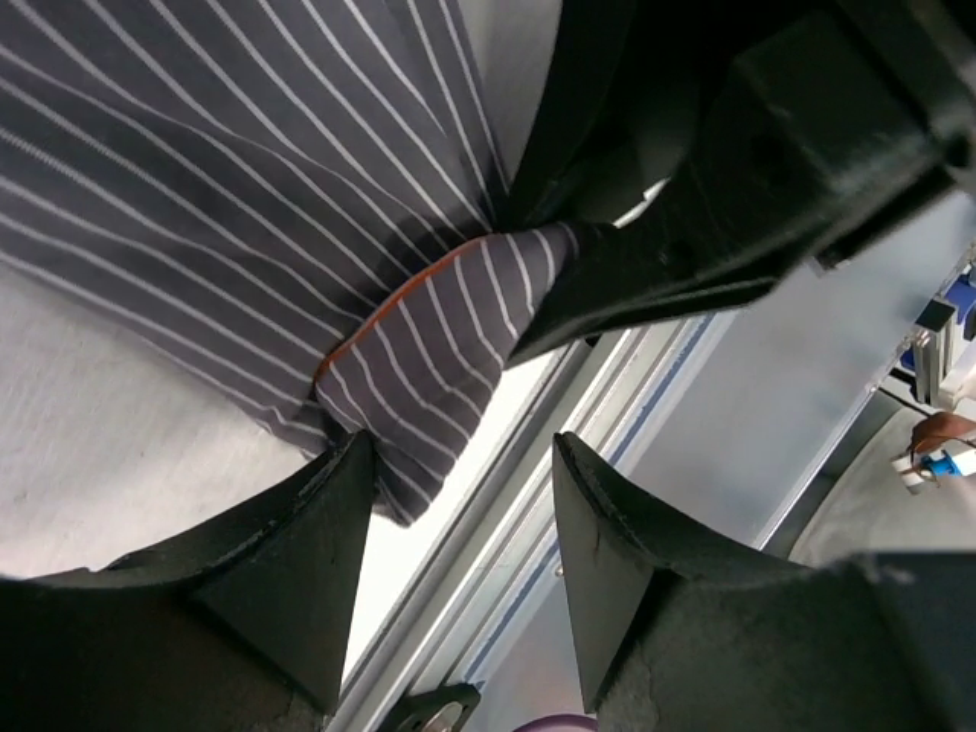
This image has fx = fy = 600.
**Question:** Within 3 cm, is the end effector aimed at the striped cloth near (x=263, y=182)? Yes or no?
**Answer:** No

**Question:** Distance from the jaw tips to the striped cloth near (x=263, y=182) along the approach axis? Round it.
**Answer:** 3 cm

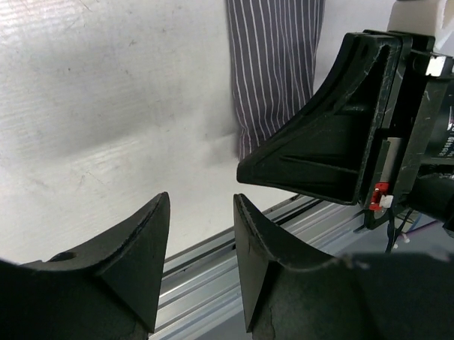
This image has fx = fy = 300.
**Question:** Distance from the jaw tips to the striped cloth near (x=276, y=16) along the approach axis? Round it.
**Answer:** 17 cm

